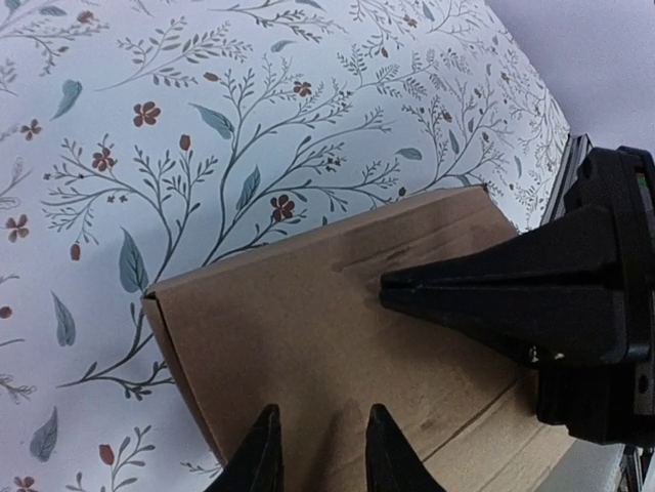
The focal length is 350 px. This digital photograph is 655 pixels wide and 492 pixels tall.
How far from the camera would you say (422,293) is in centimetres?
11.0

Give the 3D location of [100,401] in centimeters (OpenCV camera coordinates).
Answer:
(-10.7, 7.7, 13.1)

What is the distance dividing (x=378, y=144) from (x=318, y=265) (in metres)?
0.143

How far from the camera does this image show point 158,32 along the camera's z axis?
0.180 metres

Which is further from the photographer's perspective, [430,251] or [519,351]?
[430,251]

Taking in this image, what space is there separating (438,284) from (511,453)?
0.294 ft

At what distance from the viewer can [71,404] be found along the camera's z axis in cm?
12.4

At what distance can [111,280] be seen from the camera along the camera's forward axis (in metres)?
0.147

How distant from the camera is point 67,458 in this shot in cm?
11.5

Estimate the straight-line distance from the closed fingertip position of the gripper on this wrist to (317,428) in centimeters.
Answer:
1.2

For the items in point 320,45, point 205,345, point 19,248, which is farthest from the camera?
point 320,45

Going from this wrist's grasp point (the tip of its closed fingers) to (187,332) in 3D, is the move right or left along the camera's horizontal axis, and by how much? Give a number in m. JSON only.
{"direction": "left", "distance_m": 0.044}

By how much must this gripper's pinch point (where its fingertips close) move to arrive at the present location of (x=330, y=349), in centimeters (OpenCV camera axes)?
(0.2, -1.6, 2.3)

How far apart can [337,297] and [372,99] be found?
0.592 feet

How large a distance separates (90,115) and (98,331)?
0.377 ft

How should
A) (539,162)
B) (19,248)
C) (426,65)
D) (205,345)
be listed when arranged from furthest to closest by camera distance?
(539,162), (426,65), (19,248), (205,345)

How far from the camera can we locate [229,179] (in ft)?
0.610

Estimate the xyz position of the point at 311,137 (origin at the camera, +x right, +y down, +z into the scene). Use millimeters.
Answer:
(-8, -66, 217)

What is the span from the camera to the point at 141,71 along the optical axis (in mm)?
172

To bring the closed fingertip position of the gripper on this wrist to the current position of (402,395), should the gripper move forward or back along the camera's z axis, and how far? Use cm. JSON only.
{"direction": "forward", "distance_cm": 2.2}

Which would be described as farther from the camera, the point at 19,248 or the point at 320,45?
the point at 320,45

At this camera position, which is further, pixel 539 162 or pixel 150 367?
pixel 539 162

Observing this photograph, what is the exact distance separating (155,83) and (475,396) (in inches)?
9.04

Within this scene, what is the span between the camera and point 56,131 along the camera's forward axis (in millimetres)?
144

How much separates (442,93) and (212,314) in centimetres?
28.8

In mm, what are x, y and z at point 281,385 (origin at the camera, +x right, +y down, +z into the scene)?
(-14, 46, 105)

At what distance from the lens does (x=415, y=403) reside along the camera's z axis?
115 millimetres
